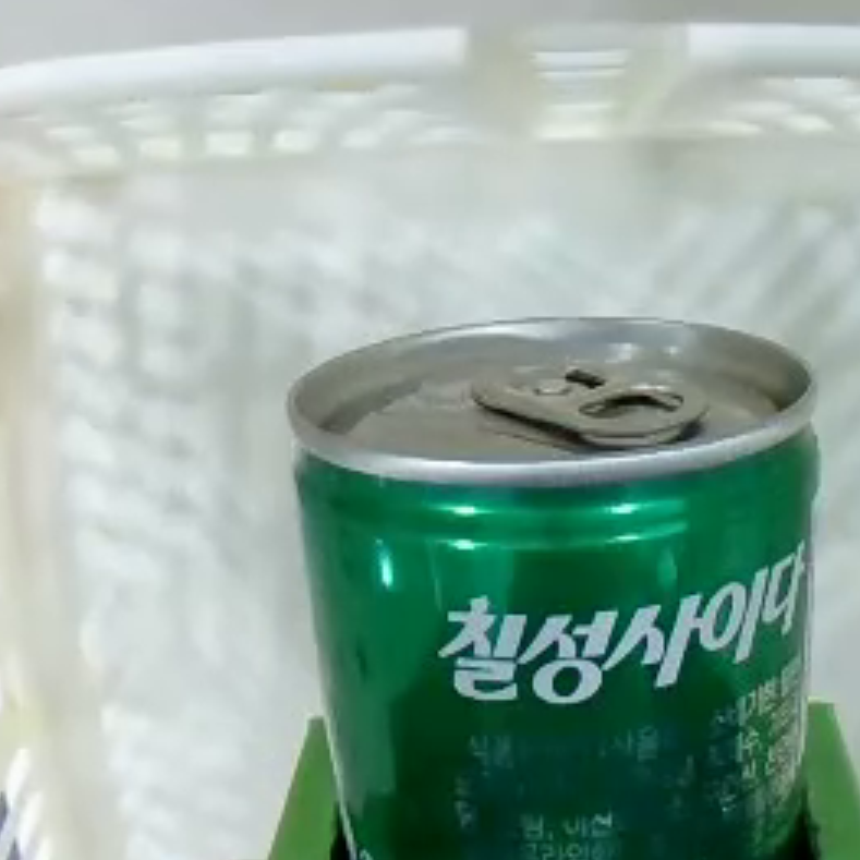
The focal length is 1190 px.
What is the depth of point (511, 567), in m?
0.098
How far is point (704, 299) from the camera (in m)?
0.214
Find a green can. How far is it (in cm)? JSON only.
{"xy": [560, 508], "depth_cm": 9.7}
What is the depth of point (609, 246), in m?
0.212
